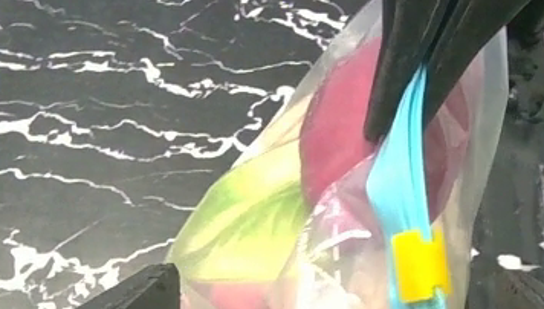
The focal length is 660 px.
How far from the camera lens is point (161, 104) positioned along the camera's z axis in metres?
0.478

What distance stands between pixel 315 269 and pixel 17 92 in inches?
14.85

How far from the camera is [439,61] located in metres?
0.149

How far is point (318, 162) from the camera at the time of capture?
183 millimetres

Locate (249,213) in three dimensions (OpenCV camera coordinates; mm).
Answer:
(-6, 19, 208)

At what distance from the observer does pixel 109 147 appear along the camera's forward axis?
1.488 feet

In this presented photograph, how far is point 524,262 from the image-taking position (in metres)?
0.434

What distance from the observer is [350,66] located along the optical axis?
198 millimetres

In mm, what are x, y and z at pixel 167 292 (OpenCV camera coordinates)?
(-22, 30, 143)

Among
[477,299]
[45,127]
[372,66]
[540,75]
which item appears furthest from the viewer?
[540,75]

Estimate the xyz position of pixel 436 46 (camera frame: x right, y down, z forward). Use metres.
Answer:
(0.037, -0.024, 0.148)

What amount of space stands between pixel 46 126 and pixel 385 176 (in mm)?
360

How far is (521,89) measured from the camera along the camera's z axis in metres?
0.514

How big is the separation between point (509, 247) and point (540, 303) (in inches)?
13.86

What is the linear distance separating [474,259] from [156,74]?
261mm

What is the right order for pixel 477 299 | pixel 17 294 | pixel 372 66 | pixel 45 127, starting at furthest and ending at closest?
pixel 45 127
pixel 477 299
pixel 17 294
pixel 372 66

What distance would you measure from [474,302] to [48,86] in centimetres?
32.4

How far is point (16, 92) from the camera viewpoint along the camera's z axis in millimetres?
473

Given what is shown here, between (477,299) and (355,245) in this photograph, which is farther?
(477,299)

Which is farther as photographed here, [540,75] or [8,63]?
[540,75]

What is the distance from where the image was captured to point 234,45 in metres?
0.517

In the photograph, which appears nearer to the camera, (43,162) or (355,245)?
(355,245)

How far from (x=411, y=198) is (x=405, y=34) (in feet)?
0.122
